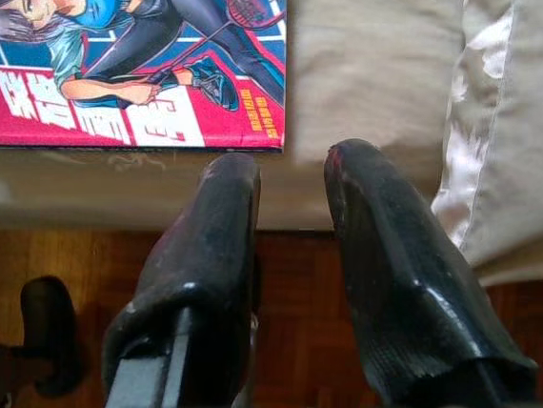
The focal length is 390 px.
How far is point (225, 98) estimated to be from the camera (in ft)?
0.81

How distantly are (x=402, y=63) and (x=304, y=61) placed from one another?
6.7cm

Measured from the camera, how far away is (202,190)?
7.4 cm

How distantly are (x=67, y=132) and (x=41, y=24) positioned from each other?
0.242 ft

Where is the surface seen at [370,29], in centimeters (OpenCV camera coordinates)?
(6.7, -12.0, 25.4)

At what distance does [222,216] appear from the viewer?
2.60 inches

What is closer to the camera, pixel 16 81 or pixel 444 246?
pixel 444 246

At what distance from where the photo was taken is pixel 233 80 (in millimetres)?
246

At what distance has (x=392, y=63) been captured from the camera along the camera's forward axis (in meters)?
0.25

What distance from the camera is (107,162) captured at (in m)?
0.27

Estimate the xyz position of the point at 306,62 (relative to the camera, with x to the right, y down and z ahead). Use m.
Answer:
(0.023, -0.096, 0.255)

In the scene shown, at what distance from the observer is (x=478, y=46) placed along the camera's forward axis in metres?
0.22

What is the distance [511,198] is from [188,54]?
0.21m

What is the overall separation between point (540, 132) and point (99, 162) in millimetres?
266

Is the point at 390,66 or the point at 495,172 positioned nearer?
the point at 495,172

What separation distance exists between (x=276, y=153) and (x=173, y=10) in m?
0.12

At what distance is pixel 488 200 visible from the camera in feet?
0.66

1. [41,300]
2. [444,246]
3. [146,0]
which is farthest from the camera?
[41,300]

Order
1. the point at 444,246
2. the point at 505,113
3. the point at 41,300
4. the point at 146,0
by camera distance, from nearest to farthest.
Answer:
the point at 444,246, the point at 505,113, the point at 146,0, the point at 41,300

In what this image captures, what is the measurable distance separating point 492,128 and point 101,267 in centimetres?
67.3

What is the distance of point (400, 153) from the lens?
0.26m

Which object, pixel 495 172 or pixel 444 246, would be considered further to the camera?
pixel 495 172

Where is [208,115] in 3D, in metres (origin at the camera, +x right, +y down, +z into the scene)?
(-0.042, -0.058, 0.247)
